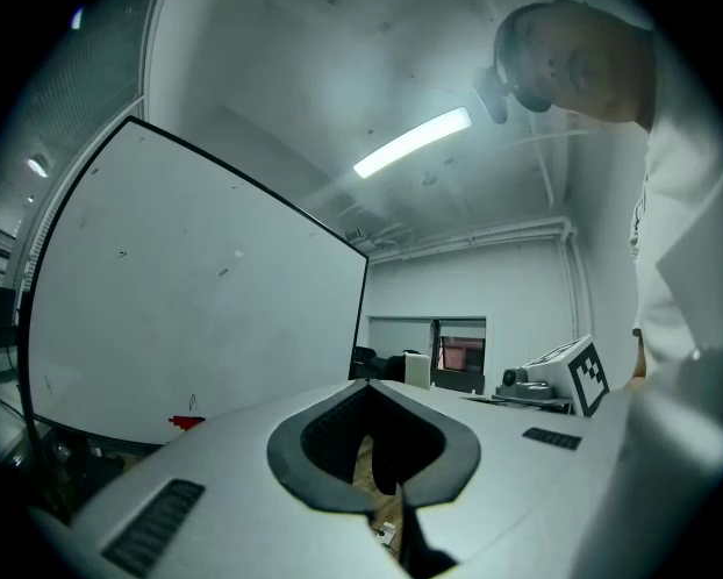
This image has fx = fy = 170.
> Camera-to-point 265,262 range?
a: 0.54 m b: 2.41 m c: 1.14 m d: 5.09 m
a
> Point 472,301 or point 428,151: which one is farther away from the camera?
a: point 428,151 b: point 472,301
b
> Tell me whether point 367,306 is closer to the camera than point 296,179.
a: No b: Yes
a
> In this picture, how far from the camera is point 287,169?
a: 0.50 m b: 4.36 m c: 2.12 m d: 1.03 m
c
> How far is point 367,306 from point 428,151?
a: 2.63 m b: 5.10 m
a
